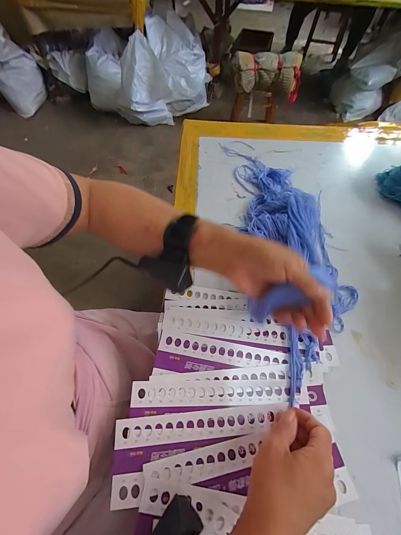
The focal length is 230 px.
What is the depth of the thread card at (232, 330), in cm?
35.9
